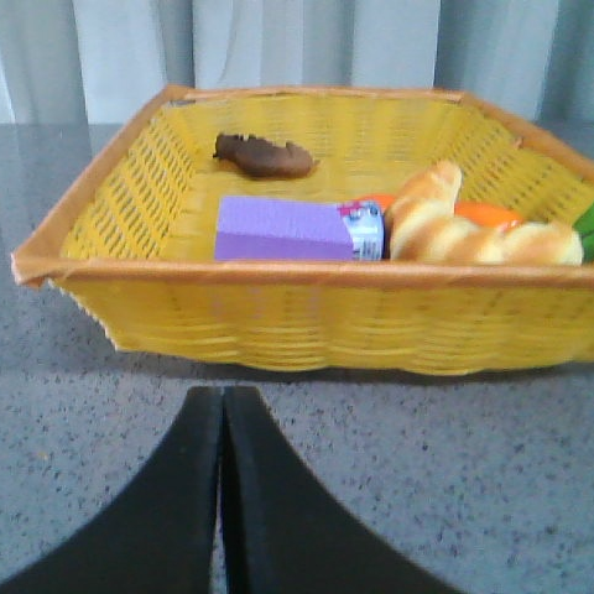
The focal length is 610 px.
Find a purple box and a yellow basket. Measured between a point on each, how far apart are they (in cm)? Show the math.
Purple box: pixel (258, 228), depth ≈ 28.2 cm
Yellow basket: pixel (123, 241), depth ≈ 33.8 cm
Offset in the image plane ≈ 7.2 cm
Depth offset = 33.8 - 28.2 = 5.6 cm
Total distance = √(offset in the image plane² + depth offset²) = √(7.2² + 5.6²) = 9.1 cm
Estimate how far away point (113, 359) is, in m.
0.31
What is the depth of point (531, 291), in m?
0.24
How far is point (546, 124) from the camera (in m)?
0.70
